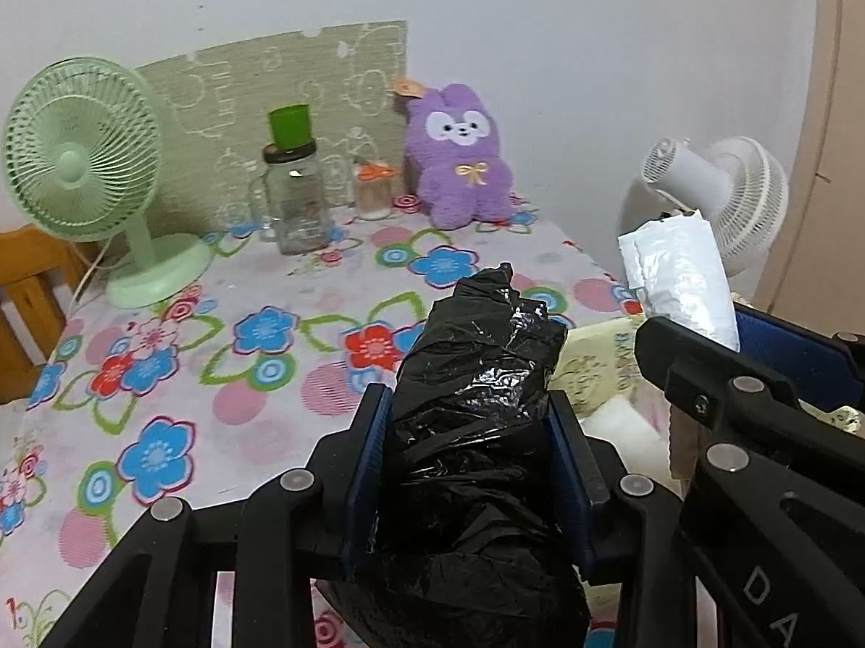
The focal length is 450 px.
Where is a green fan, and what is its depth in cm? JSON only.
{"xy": [105, 167], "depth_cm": 34.0}
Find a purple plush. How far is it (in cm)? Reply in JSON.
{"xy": [451, 135], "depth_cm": 59.3}
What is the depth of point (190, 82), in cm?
51.0
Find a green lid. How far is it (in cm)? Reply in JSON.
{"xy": [290, 121], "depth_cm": 48.0}
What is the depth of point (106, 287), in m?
0.501
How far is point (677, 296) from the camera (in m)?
0.118
